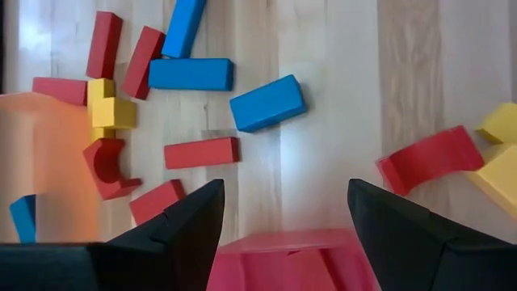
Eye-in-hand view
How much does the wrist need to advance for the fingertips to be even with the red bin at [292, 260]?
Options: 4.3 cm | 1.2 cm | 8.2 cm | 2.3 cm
8.2 cm
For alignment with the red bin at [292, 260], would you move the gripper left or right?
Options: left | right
right
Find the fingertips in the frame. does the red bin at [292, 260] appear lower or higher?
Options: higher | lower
lower
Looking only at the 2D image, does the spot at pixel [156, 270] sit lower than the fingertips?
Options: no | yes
yes
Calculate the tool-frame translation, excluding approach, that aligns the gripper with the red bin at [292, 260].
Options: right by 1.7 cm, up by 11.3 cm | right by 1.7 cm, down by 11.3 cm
right by 1.7 cm, down by 11.3 cm
